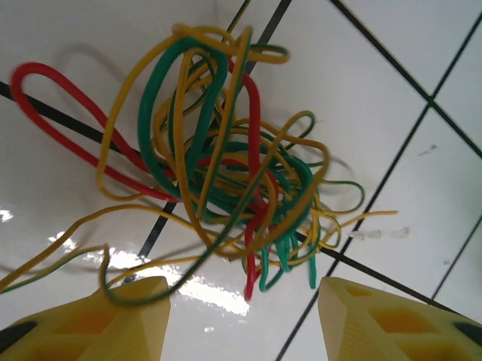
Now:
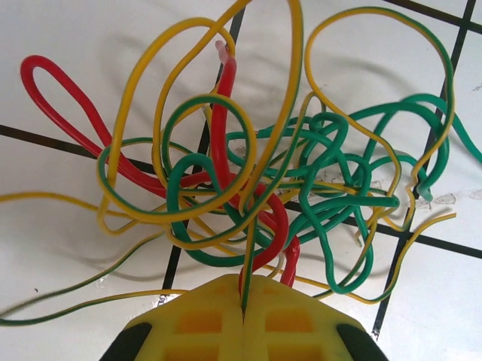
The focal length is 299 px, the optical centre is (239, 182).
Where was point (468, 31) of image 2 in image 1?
[430, 109]
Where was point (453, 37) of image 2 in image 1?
[418, 108]
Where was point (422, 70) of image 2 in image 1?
[393, 128]
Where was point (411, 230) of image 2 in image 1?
[344, 254]
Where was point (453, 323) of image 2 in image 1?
hidden
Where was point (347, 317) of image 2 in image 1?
on the gripper
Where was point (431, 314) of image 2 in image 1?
hidden
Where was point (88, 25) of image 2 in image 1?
out of view
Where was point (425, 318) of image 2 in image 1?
hidden
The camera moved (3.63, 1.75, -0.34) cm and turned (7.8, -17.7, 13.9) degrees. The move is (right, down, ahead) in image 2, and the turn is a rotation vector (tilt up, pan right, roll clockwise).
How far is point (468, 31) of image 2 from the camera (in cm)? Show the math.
In image 1: (430, 109)
Lens distortion: small
Without the rotation = (430, 109) rotated by (-7.8, 17.7, -13.9) degrees = (557, 69)
Shift in x = 557 - 468 = 89 px
Pixels from centre = 557 - 239 = 318 px
Depth = (focal length · move right - pixels from centre · move ahead) / shift = (299 · 3.63 - 318 · (-0.34)) / 89 = (1085.37 - (-108.12)) / 89 = 1193.49 / 89 = 13.4 cm
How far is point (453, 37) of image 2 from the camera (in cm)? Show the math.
In image 1: (418, 108)
Lens distortion: small
Without the rotation = (418, 108) rotated by (-7.8, 17.7, -13.9) degrees = (538, 73)
Shift in x = 538 - 453 = 85 px
Pixels from centre = 538 - 239 = 299 px
Depth = (focal length · move right - pixels from centre · move ahead) / shift = (299 · 3.63 - 299 · (-0.34)) / 85 = (1085.37 - (-101.66)) / 85 = 1187.03 / 85 = 14.0 cm
